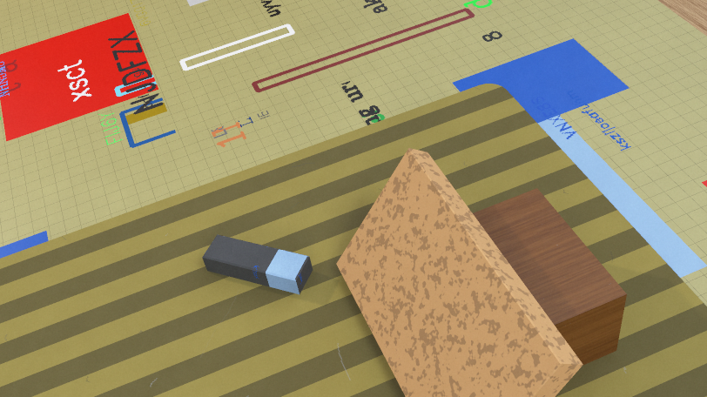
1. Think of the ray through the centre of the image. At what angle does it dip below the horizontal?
45 degrees.
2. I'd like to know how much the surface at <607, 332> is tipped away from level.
90 degrees.
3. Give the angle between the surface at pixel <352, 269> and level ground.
53 degrees.
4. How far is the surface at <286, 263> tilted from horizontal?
0 degrees.
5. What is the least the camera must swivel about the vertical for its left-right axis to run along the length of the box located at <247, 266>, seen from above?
22 degrees.
